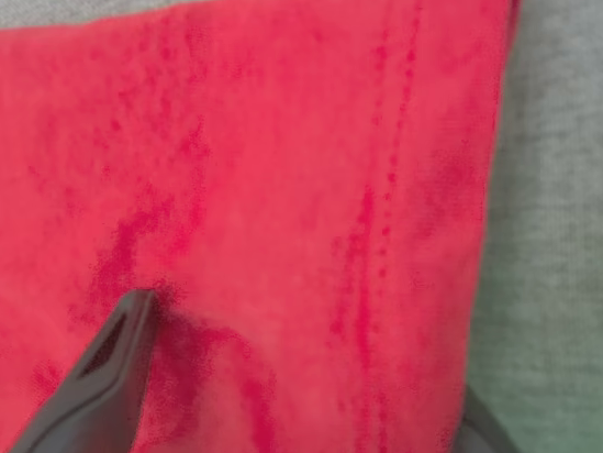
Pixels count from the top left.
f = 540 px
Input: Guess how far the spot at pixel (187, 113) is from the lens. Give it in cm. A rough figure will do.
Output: Roughly 11 cm.
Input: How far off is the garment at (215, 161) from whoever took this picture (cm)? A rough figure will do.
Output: 10 cm or so.
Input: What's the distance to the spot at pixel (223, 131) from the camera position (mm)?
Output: Estimated at 102 mm.
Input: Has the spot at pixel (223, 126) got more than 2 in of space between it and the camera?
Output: yes
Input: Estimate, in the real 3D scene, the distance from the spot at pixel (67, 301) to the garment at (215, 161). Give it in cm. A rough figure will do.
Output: Approximately 5 cm.
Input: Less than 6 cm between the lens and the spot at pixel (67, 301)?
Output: no
